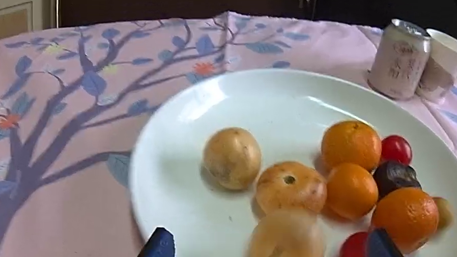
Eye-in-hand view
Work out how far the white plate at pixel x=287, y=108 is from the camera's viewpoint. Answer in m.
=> 0.292 m
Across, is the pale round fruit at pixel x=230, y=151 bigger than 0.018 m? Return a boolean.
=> true
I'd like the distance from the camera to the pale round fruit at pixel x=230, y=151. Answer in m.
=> 0.198 m
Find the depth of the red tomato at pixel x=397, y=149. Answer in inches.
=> 9.6 in
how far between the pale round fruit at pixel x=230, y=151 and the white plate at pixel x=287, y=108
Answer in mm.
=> 111 mm
